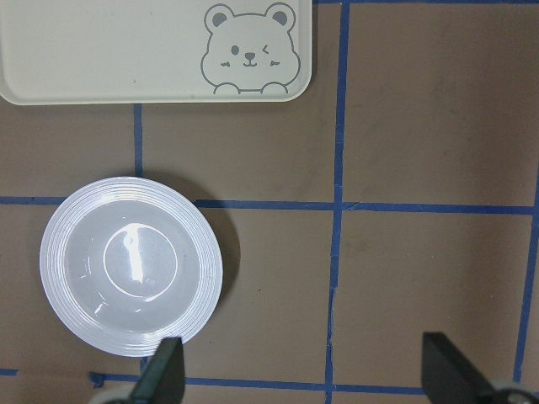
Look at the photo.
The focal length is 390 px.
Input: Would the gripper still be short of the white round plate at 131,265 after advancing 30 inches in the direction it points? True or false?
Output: False
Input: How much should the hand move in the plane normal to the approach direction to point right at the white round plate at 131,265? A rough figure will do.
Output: The gripper should go 0.19 metres left and 0.06 metres down.
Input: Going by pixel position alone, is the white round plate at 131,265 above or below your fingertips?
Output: The white round plate at 131,265 appears above the fingertips in the photo.
